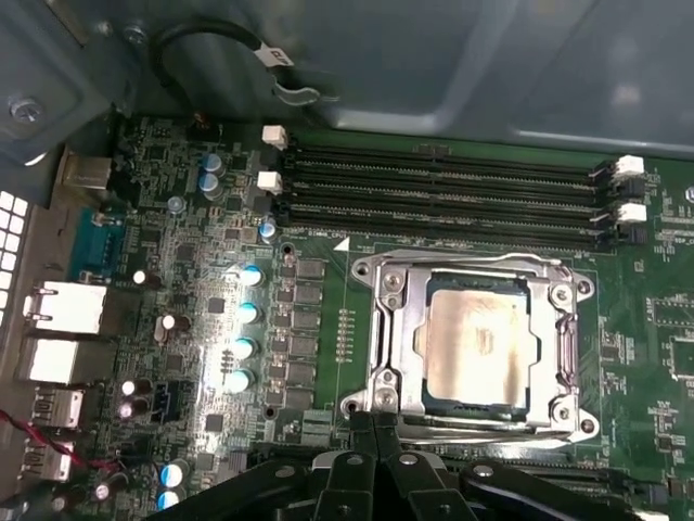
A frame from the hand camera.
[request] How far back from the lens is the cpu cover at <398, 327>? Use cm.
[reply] 17.1cm
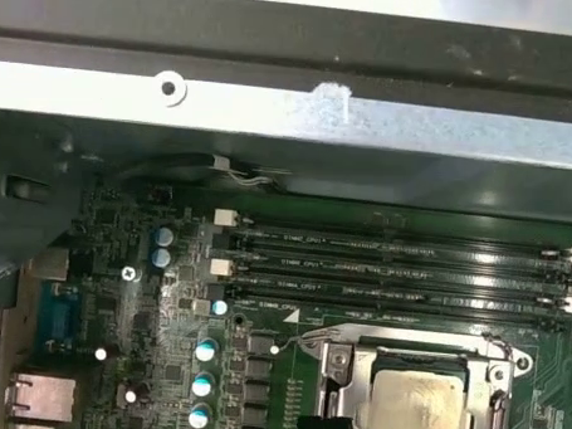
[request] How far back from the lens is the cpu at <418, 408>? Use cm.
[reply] 20.5cm
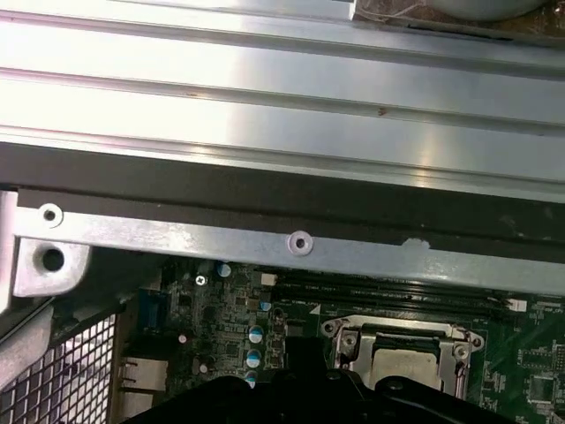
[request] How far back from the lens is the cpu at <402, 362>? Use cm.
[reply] 21.0cm
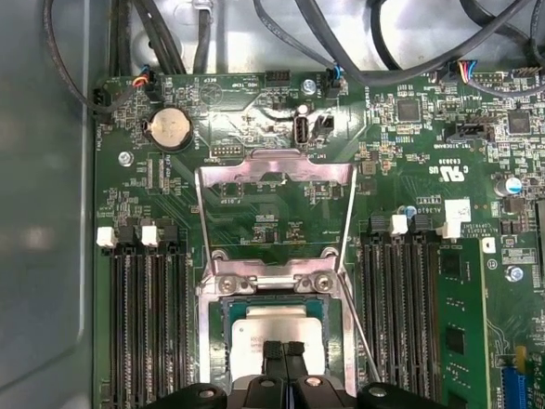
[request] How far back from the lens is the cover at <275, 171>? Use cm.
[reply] 18.6cm
